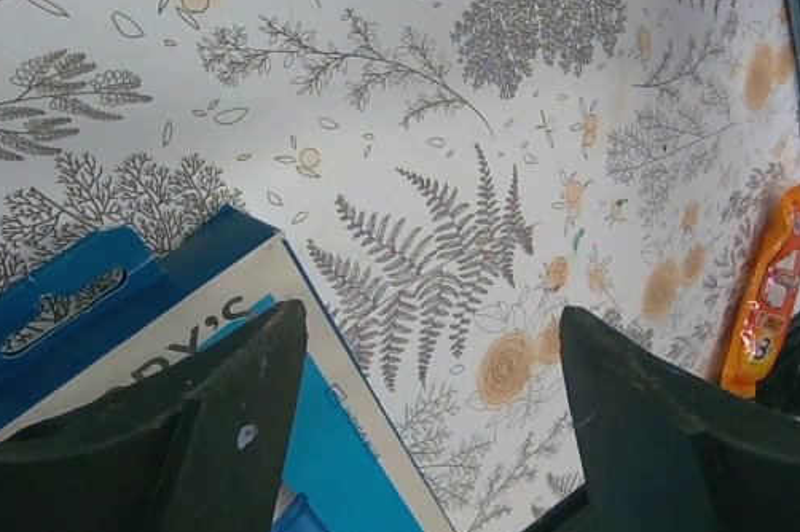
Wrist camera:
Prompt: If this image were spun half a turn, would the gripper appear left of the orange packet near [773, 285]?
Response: No.

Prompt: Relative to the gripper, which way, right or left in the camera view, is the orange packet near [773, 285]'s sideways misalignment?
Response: Right.

